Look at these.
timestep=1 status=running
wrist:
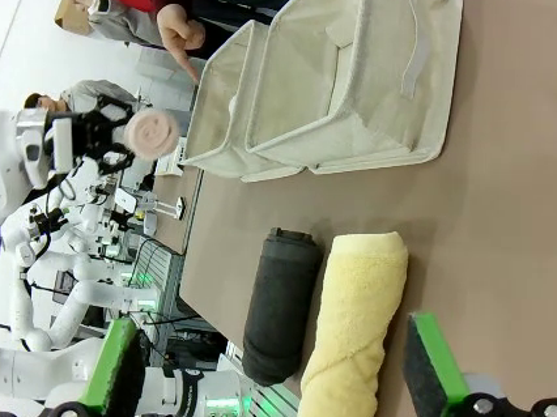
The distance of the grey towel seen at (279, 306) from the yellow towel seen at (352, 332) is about 0.17 m.
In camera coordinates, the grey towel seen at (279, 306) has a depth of 0.60 m.
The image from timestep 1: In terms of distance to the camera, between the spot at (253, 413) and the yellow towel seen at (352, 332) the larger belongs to the spot at (253, 413).
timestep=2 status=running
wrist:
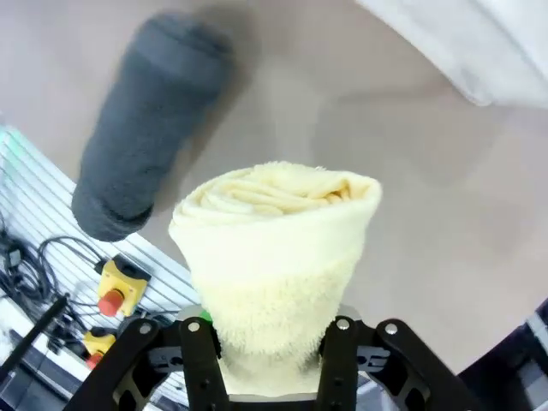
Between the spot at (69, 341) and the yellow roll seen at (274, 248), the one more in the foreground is the yellow roll seen at (274, 248).
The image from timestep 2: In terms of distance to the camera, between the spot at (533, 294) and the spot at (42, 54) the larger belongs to the spot at (533, 294).
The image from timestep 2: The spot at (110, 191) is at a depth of 0.21 m.
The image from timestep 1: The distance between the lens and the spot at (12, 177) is 0.68 m.
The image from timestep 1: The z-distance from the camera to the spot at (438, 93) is 0.47 m.
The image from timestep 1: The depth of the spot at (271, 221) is 0.85 m.
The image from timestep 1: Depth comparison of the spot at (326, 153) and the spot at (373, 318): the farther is the spot at (326, 153).
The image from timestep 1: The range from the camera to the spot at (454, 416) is 0.10 m.
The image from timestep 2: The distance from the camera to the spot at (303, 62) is 0.24 m.
